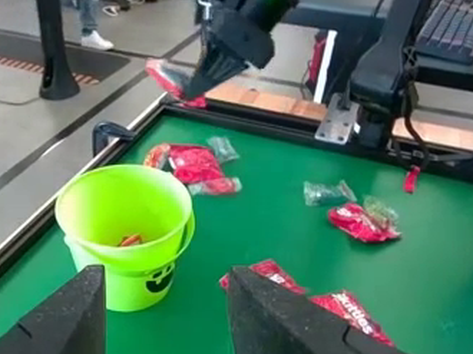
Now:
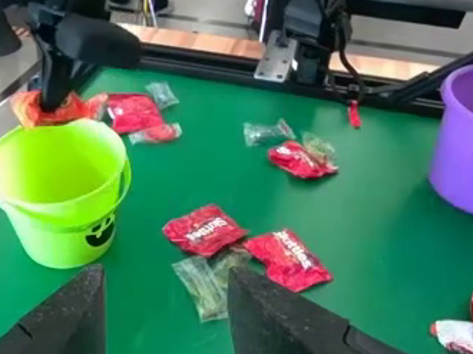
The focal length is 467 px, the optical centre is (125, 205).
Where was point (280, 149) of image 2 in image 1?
[340, 211]
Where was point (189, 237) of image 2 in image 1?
hidden
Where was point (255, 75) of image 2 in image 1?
[316, 135]
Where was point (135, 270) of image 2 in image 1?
[191, 319]
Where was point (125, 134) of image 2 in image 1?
[186, 184]
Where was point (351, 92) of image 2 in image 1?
[416, 158]
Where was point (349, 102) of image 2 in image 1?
[411, 168]
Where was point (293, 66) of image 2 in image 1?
[355, 129]
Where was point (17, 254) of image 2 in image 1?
hidden
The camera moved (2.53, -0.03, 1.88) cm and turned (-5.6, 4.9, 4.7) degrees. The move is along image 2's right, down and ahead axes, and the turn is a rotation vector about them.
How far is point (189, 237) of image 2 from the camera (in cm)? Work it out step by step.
In image 1: hidden, so can't triangulate
Depth by eye ≈ 53.7 cm
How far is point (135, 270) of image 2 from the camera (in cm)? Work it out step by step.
In image 1: (191, 319)
Lens distortion: small
Corrected for the turn = (191, 319) rotated by (5.6, -4.9, -4.7) degrees = (157, 267)
Parallax in x = 157 - 135 = 22 px
Pixels from centre = 157 - 125 = 32 px
Depth = (focal length · move right - pixels from centre · move ahead) / parallax = (467 · 2.53 - 32 · 1.88) / 22 = (1181.51 - 60.16) / 22 = 1121.35 / 22 = 51.0 cm
